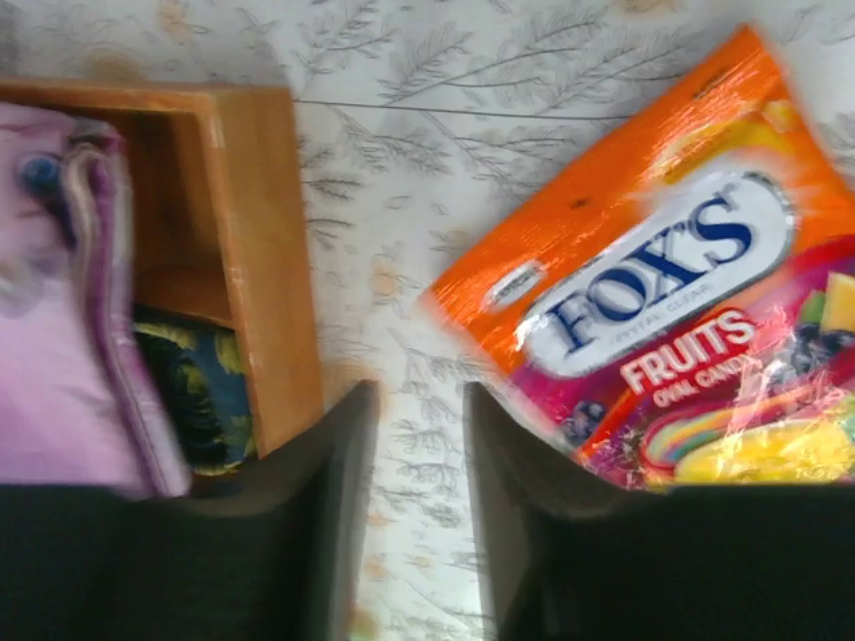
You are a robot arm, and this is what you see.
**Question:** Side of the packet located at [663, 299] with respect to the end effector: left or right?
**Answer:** Right

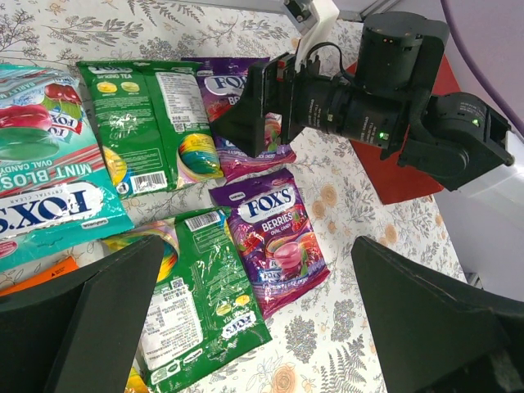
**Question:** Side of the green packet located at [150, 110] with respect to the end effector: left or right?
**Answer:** Left

